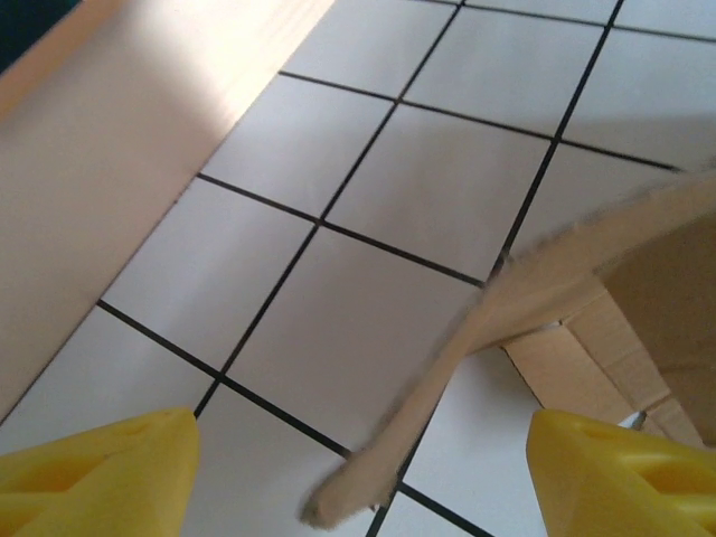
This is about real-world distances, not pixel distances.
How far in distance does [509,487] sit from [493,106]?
209 millimetres

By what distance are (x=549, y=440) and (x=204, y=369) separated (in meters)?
0.184

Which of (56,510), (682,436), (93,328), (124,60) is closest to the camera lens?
(56,510)

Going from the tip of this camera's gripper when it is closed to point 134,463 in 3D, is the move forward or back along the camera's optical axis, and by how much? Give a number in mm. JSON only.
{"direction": "back", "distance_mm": 25}

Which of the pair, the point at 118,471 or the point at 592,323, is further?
the point at 592,323

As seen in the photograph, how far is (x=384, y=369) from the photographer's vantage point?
0.209 m

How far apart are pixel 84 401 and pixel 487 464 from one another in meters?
0.205

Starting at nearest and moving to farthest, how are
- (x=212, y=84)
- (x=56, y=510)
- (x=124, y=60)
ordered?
(x=56, y=510), (x=124, y=60), (x=212, y=84)

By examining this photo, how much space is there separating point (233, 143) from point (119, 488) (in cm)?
26.5

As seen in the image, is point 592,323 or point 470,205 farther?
point 470,205

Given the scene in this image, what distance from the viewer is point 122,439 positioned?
7.7cm

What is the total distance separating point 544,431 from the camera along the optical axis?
87mm

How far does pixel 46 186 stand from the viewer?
8.39 inches

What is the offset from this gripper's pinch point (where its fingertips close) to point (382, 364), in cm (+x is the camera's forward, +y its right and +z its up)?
(11.6, 1.1, -1.0)

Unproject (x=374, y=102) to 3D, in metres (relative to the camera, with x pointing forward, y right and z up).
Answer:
(0.289, 0.012, 0.110)

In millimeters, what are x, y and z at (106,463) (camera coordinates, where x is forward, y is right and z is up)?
(69, -39, -30)

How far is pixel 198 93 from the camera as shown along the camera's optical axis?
26.9cm

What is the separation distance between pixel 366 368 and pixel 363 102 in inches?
6.97

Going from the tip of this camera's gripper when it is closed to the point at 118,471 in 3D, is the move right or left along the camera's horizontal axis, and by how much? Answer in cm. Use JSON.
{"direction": "left", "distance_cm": 3.7}

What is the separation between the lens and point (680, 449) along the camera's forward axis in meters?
0.073

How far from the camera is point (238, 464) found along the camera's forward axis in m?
0.202

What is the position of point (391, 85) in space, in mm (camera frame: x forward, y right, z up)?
(293, 23, 123)

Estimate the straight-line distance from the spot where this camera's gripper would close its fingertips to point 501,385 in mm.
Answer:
121

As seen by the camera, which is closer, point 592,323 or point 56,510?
point 56,510

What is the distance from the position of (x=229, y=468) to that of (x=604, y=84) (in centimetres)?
29.2

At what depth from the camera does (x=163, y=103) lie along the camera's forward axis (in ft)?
0.823

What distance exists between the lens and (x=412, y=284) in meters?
0.225
